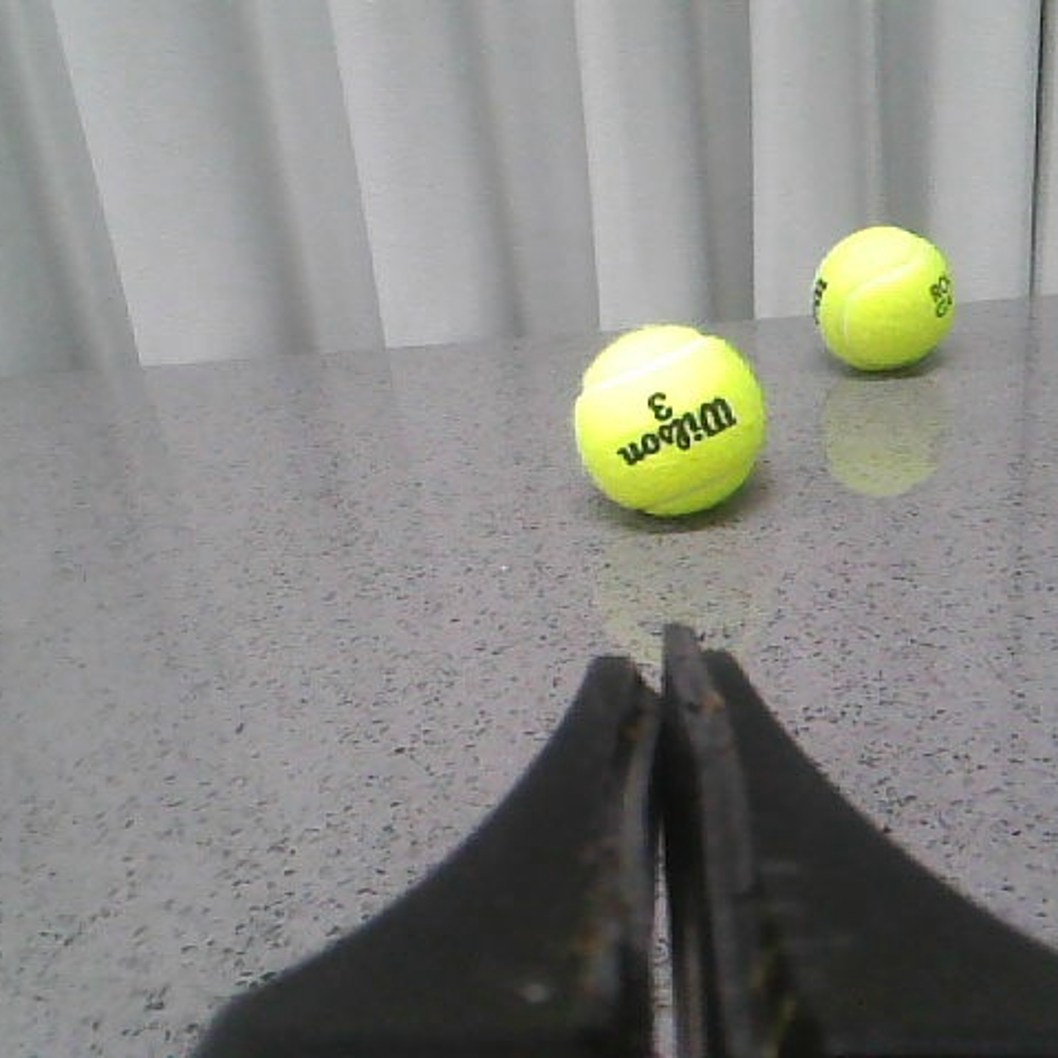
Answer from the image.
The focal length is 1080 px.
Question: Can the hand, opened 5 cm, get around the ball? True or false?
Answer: False

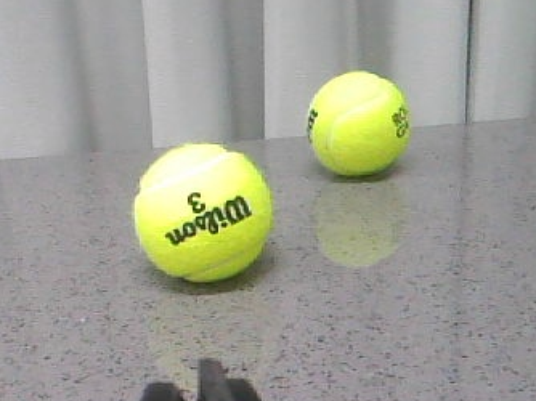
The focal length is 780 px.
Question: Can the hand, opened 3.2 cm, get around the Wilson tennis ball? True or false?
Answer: False

